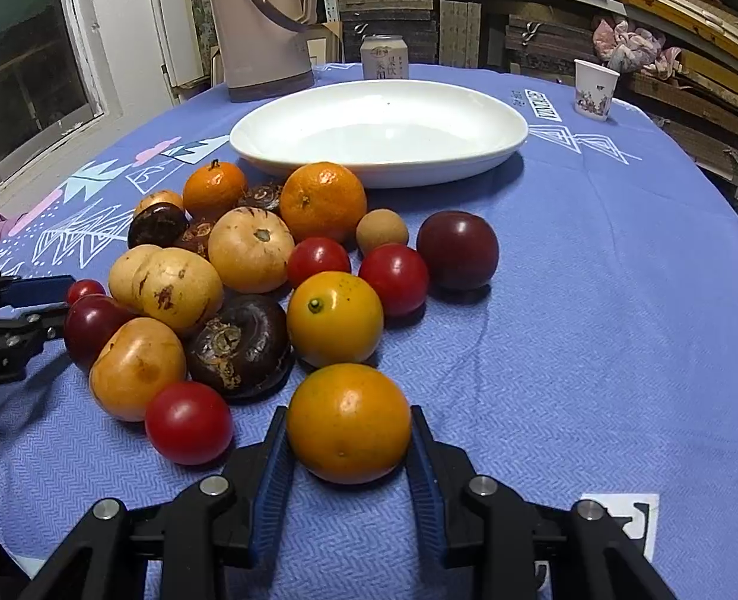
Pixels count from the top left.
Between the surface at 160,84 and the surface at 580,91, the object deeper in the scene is the surface at 160,84.
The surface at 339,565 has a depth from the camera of nine centimetres.
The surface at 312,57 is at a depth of one hundred twenty-six centimetres.
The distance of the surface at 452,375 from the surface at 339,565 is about eight centimetres.
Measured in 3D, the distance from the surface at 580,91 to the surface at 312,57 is one hundred twenty-two centimetres.
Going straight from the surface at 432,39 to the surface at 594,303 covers one hundred forty-six centimetres.
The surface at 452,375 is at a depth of fourteen centimetres.
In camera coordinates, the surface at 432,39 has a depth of one hundred seventeen centimetres.
